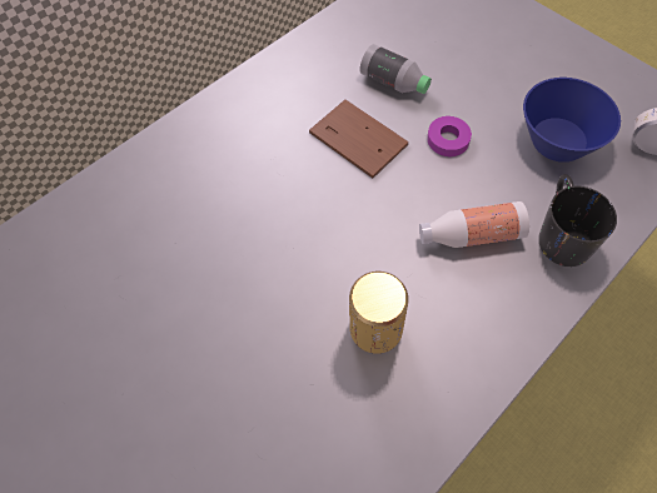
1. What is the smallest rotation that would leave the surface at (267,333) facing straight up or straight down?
0 deg.
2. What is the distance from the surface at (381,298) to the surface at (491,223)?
8.8 inches.
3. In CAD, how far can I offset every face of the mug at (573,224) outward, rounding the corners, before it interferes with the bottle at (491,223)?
0.8 inches.
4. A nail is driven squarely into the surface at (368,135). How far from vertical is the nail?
0 deg.
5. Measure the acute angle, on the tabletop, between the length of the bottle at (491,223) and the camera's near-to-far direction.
86 deg.
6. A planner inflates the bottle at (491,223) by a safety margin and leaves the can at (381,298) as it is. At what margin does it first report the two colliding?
4.0 inches.
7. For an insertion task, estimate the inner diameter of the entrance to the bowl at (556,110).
5.7 inches.
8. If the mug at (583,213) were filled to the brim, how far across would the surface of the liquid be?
3.4 inches.
